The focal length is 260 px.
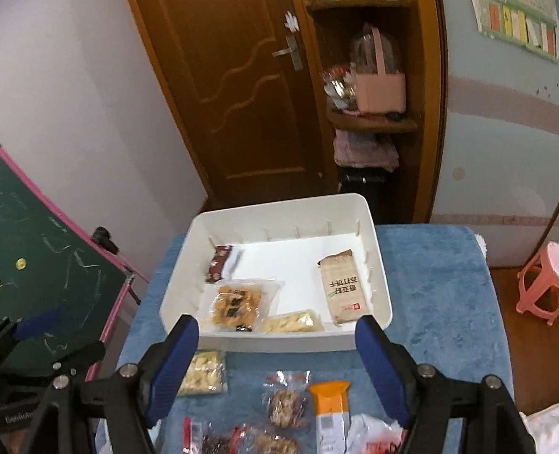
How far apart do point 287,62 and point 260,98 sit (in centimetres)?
25.6

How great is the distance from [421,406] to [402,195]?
1078 mm

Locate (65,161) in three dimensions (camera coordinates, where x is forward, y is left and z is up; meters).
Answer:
(0.720, 0.830, 0.281)

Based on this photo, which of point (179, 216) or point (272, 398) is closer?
point (272, 398)

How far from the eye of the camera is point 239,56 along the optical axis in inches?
44.17

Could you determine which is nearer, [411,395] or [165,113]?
[411,395]

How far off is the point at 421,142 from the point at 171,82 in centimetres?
134.3

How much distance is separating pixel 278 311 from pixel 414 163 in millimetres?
707

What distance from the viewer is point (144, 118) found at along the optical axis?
3.809 feet

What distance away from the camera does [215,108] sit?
1356mm

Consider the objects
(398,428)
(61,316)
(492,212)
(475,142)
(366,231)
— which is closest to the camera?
(398,428)

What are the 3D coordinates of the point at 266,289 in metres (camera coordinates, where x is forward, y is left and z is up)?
(0.420, 0.021, -0.104)

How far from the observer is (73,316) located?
1.691ft

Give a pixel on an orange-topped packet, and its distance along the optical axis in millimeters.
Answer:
[330, 418], 239 millimeters

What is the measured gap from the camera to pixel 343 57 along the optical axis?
3.356ft

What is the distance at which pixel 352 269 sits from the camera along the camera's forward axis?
1.323 ft

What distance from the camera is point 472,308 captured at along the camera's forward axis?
30.6cm

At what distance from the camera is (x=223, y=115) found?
54.68 inches
